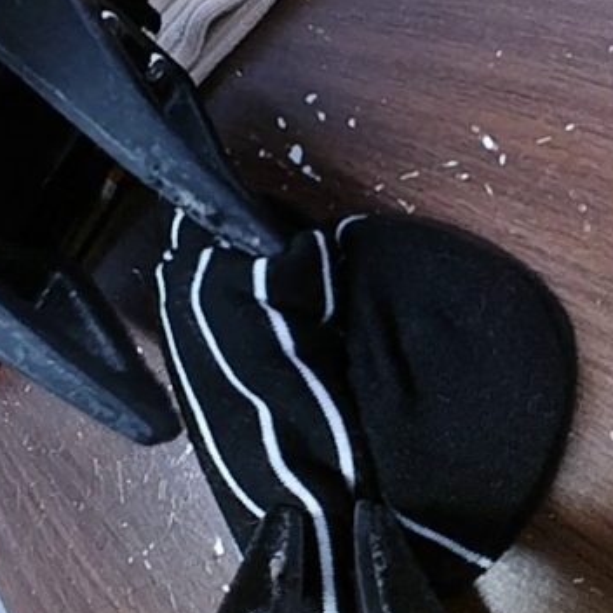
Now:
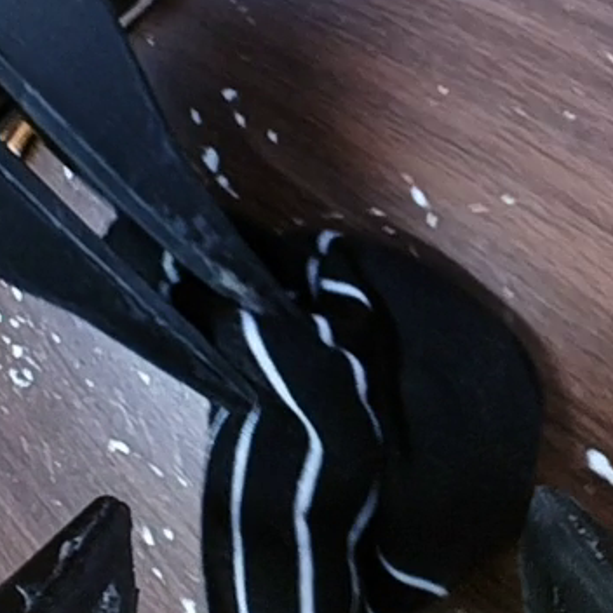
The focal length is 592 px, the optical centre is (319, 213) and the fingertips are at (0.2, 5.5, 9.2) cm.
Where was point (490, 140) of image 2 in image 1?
[545, 82]
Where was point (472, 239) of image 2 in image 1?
[542, 167]
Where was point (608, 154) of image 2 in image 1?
out of view
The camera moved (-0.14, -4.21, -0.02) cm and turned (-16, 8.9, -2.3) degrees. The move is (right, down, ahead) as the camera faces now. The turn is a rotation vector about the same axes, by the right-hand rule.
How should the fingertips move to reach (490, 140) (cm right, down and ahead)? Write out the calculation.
In image 1: (545, 82)
Lens distortion: large, but it mostly cancels out here
Without the rotation = (545, 82) rotated by (16, -8.9, 2.3) degrees = (471, -88)
Parallax in y = -88 − 140 = -228 px
Pixels from centre = -88 − 213 = -301 px
Depth = (focal length × move down − pixels from centre × move ahead) ÷ parallax = (592 × (-4.21) − (-301) × (-0.02)) ÷ (-228) = (-2492.32 − 6.02) ÷ (-228) = -2498.34 ÷ (-228) = 11.0 cm
Right of the camera = (x − centre x) × depth ÷ focal length = (490 − 319) × 11.0 ÷ 592 = 3.2 cm
Down from the camera = (y − centre y) × depth ÷ focal length = (140 − 213) × 11.0 ÷ 592 = -1.4 cm
Offset = (right, down, depth) − fingertips = (3.2, -1.4, 11.0) − (0.2, 5.5, 9.2) = (3.0, -6.9, 1.8) cm
If I closed now, would that point be between the fingertips? no
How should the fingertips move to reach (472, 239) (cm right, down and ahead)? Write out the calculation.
In image 1: (542, 167)
Lens distortion: small
Without the rotation = (542, 167) rotated by (16, -8.9, 2.3) degrees = (457, 6)
Parallax in y = 6 − 239 = -233 px
Pixels from centre = 6 − 213 = -207 px
Depth = (focal length × move down − pixels from centre × move ahead) ÷ parallax = (592 × (-4.21) − (-207) × (-0.02)) ÷ (-233) = (-2492.32 − 4.14) ÷ (-233) = -2496.46 ÷ (-233) = 10.7 cm
Right of the camera = (x − centre x) × depth ÷ focal length = (472 − 319) × 10.7 ÷ 592 = 2.8 cm
Down from the camera = (y − centre y) × depth ÷ focal length = (239 − 213) × 10.7 ÷ 592 = 0.5 cm
Offset = (right, down, depth) − fingertips = (2.8, 0.5, 10.7) − (0.2, 5.5, 9.2) = (2.6, -5.0, 1.5) cm
If I closed now, would that point be between the fingertips? no
